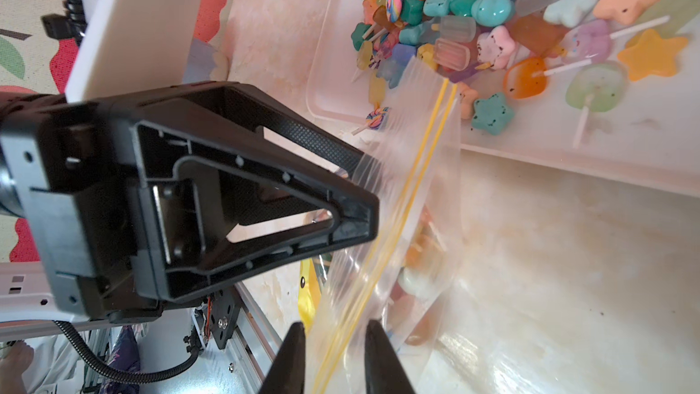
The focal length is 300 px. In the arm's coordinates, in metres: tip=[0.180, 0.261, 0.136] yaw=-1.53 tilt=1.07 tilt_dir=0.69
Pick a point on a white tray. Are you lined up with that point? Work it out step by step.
White tray: at (680, 138)
Going straight down, the gripper lands at: (493, 310)
Offset right in the picture ≈ 0.089 m
Offset up in the picture ≈ 0.071 m
Picture right, in the arm's axes = (cos(yaw), sin(yaw)) = (cos(-1.53), sin(-1.53)) = (0.041, -0.999)
Picture up, in the arm's axes = (-sin(yaw), cos(yaw)) = (0.999, 0.041)
Move = offset right * picture right + offset up * picture up = 0.089 * (0.041, -0.999) + 0.071 * (0.999, 0.041) = (0.075, -0.086) m
Target = tip + move = (0.180, 0.261) + (0.075, -0.086) = (0.255, 0.175) m
Length of the move = sqrt(0.075^2 + (-0.086)^2) = 0.114 m
Lined up (within 0.02 m)? 0.114 >= 0.02, so no
